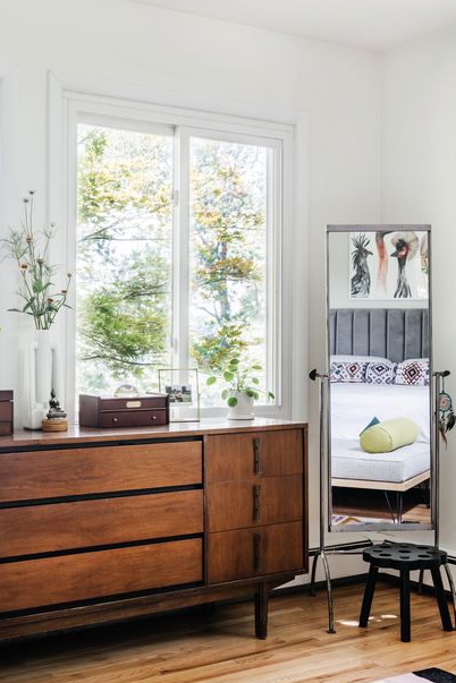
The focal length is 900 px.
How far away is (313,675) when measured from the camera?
324cm

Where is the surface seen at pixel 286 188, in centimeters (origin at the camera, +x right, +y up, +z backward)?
(29, 75, -439)

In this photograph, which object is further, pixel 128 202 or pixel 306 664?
pixel 128 202

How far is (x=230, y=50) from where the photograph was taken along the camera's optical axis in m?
4.17

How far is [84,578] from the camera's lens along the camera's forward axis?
3215 mm

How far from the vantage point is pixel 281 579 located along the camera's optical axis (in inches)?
146

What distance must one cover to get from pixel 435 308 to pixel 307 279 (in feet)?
2.10

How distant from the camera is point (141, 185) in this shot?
4.04 metres

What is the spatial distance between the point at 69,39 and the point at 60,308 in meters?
1.13

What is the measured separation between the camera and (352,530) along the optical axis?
4.07m

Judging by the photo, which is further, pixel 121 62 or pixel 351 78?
pixel 351 78

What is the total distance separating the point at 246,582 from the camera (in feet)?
11.9

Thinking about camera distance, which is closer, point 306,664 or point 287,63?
point 306,664

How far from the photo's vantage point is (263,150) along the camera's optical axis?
438 cm

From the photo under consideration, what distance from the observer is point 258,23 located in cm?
417

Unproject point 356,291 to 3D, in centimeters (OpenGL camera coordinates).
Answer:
(57, 22, -395)

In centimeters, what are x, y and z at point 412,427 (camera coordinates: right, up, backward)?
(82, -38, -401)

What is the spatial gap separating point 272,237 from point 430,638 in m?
1.97

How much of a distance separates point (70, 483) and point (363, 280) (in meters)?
1.59

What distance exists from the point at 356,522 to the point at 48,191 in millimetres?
1978

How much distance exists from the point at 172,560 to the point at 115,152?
1776 mm
